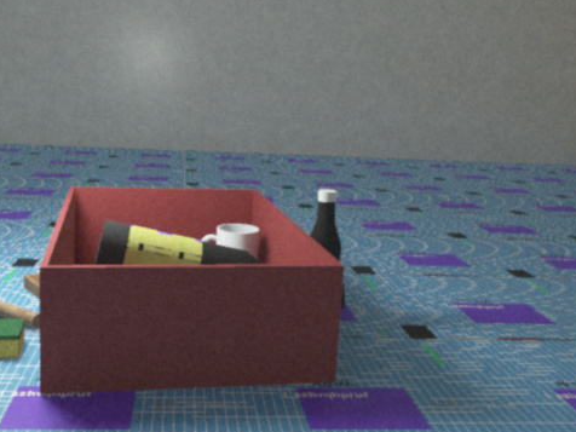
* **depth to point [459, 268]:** 161.9 centimetres.
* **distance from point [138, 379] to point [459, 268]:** 94.0 centimetres.
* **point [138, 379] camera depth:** 89.8 centimetres.
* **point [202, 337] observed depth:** 90.8 centimetres.
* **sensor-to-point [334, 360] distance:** 96.2 centimetres.
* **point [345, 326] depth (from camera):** 119.2 centimetres.
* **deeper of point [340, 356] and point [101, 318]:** Point [340, 356].
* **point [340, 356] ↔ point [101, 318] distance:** 38.4 centimetres.
